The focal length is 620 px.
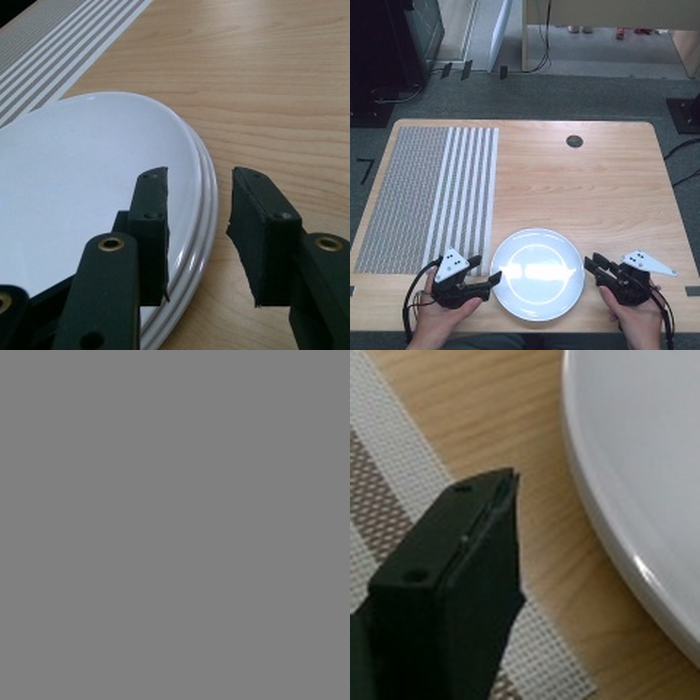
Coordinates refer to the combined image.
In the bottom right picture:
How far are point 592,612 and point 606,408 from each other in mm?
50

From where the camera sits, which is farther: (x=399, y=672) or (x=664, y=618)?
(x=664, y=618)

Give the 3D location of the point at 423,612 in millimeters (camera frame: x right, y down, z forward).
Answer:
(-11, 9, 71)

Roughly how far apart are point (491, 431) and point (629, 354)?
0.143 ft

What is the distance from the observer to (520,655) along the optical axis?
0.457ft

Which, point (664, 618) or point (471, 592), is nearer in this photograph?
point (471, 592)

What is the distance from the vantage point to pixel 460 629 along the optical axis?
0.076 meters

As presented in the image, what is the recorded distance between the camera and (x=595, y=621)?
146 millimetres

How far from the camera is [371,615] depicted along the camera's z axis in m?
0.075

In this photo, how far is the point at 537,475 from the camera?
0.167m

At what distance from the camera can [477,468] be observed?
16.6 centimetres

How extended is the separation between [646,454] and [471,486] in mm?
75

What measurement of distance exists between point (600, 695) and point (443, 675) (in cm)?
7.1

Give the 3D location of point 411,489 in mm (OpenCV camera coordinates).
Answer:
(-27, -9, 161)

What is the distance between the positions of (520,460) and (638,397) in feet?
0.118

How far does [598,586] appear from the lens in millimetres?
150

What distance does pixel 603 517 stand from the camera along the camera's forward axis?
0.129 metres

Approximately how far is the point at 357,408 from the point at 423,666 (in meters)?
0.116

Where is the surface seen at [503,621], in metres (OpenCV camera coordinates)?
(-0.003, 0.014, 0.095)

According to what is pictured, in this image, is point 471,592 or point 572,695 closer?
point 471,592

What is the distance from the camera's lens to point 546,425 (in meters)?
0.177
